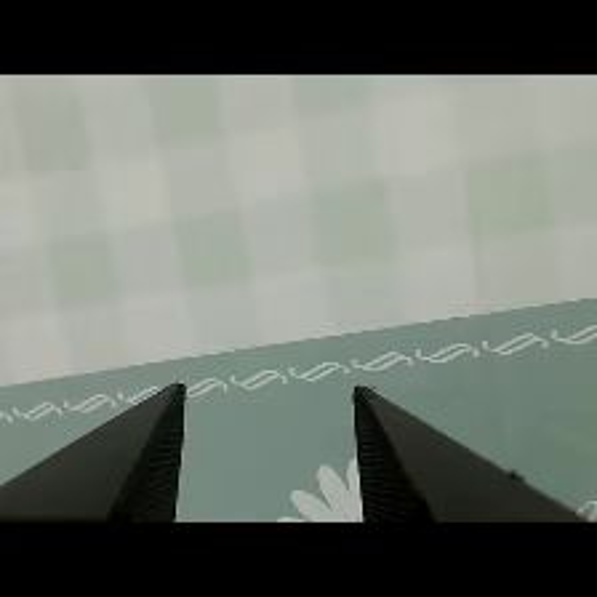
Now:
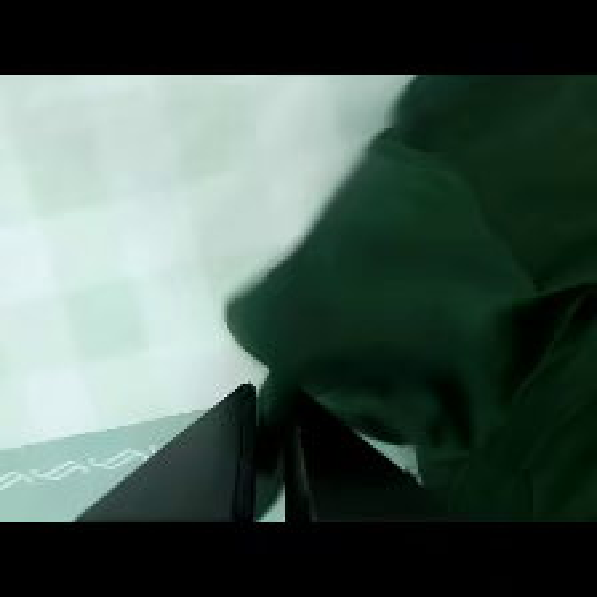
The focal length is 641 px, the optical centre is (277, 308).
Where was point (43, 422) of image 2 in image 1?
[16, 363]
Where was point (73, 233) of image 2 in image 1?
[54, 191]
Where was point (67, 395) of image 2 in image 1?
[38, 339]
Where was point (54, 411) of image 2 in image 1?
[26, 354]
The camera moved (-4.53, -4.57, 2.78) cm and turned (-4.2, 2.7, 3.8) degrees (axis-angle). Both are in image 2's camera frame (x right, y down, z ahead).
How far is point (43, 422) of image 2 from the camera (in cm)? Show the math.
In image 1: (16, 363)
Lens distortion: small
Corrected for the turn = (16, 363) rotated by (4.2, -2.7, -3.8) degrees = (-16, 335)
Shift in y = 335 − 422 = -87 px
Pixels from centre = 335 − 308 = 27 px
Depth = (focal length × move down − pixels from centre × move ahead) ÷ shift = (641 × (-4.57) − 27 × 2.78) ÷ (-87) = (-2929.37 − 75.06) ÷ (-87) = -3004.43 ÷ (-87) = 34.5 cm
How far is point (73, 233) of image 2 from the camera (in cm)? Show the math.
In image 1: (54, 191)
Lens distortion: small
Corrected for the turn = (54, 191) rotated by (4.2, -2.7, -3.8) degrees = (7, 156)
Shift in y = 156 − 233 = -77 px
Pixels from centre = 156 − 308 = -152 px
Depth = (focal length × move down − pixels from centre × move ahead) ÷ shift = (641 × (-4.57) − (-152) × 2.78) ÷ (-77) = (-2929.37 − (-422.56)) ÷ (-77) = -2506.81 ÷ (-77) = 32.6 cm
